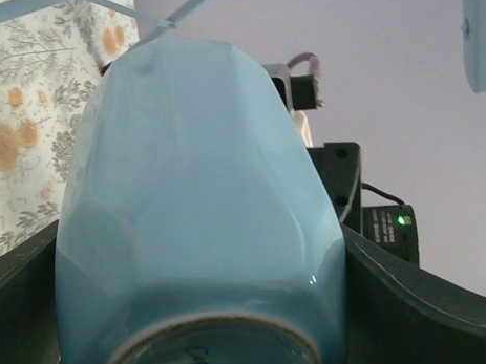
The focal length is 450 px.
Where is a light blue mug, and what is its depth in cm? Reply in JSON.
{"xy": [199, 239], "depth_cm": 9.3}
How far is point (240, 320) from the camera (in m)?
0.088
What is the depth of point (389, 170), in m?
0.761
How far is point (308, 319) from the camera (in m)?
0.092
